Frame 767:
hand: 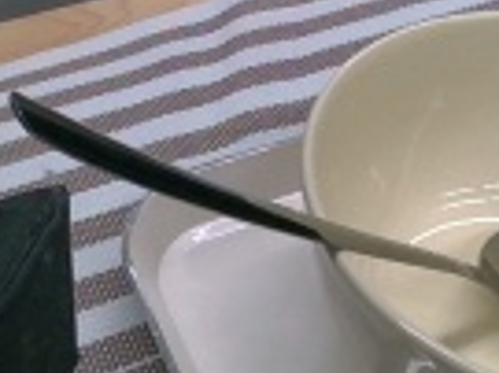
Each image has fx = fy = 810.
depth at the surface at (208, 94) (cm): 30
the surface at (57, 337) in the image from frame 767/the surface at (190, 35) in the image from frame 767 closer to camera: surface at (57, 337) in the image from frame 767
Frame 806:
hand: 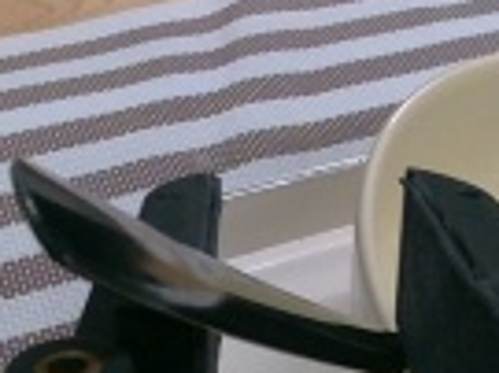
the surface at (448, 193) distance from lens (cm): 10
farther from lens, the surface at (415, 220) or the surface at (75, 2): surface at (75, 2)
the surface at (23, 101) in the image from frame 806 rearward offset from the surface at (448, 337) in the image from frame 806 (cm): 16
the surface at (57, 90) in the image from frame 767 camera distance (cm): 30
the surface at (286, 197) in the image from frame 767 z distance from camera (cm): 26
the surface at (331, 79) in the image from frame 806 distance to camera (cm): 27
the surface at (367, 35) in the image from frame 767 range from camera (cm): 32
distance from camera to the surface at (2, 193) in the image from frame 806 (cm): 22
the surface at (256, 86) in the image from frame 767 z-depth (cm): 30
